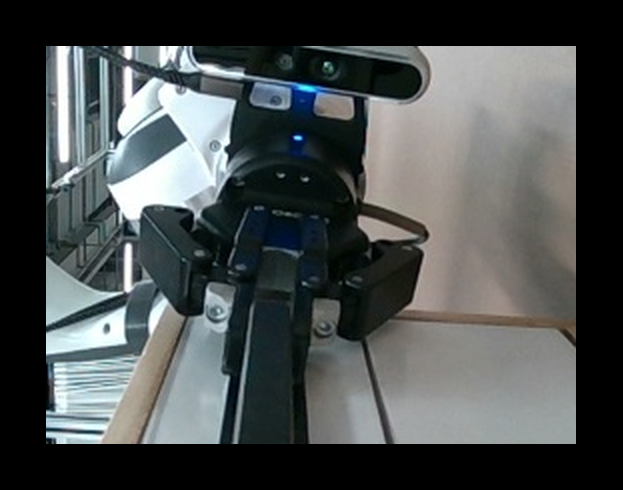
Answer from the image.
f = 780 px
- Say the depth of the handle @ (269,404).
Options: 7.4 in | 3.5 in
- 7.4 in
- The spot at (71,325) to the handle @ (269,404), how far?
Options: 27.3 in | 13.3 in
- 13.3 in
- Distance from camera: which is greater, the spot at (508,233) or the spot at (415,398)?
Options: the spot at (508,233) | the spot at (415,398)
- the spot at (508,233)
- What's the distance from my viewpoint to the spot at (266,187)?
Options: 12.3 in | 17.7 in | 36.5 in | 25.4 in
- 12.3 in
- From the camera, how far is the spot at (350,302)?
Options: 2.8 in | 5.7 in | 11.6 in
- 11.6 in
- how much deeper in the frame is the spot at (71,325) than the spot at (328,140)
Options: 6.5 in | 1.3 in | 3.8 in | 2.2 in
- 6.5 in
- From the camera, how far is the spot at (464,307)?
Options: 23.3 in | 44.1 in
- 23.3 in
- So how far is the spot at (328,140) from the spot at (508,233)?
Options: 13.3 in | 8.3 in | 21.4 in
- 8.3 in
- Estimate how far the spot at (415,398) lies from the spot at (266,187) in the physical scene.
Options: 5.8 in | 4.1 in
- 4.1 in
